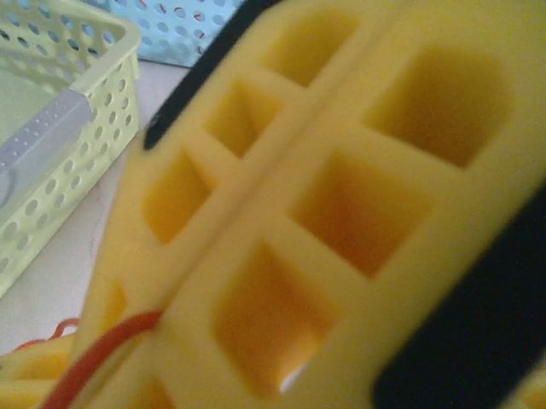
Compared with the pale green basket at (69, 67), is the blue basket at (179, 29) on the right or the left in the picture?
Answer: right
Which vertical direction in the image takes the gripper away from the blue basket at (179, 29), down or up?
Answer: down
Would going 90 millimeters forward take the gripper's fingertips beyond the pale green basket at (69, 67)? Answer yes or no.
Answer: No.
